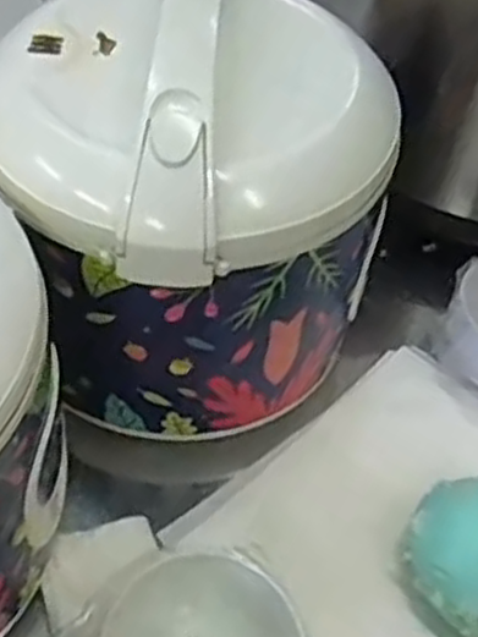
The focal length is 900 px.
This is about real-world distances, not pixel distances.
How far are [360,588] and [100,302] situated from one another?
234 millimetres

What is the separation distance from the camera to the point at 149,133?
44.2cm

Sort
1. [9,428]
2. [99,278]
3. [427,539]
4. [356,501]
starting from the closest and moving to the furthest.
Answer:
[9,428] < [99,278] < [427,539] < [356,501]

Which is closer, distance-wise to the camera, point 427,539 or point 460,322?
point 427,539

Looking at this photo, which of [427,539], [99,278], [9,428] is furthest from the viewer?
[427,539]

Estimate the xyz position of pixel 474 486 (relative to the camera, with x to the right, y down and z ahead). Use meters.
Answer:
(0.140, 0.100, 0.556)

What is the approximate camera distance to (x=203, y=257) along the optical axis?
45.0cm

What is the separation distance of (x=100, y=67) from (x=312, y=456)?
0.289 m

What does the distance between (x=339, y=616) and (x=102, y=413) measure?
0.190m

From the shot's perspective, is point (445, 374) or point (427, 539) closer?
point (427, 539)

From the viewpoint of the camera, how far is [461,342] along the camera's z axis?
0.639 meters

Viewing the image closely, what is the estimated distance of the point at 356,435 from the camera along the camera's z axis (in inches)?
24.71

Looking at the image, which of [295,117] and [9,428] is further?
[295,117]

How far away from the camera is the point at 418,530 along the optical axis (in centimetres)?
54.2

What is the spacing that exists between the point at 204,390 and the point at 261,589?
11.8 cm

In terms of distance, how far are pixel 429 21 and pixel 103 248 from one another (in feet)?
1.111

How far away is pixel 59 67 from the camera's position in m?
0.502

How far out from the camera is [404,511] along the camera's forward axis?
0.601m

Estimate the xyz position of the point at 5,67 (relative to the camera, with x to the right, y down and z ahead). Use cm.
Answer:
(-13.8, -14.8, 51.4)

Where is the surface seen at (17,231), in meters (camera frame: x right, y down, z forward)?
(-0.112, -0.044, 0.448)

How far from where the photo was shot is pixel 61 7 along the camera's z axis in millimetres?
534

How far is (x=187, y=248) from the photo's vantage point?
17.59 inches

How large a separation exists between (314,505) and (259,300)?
6.44 inches
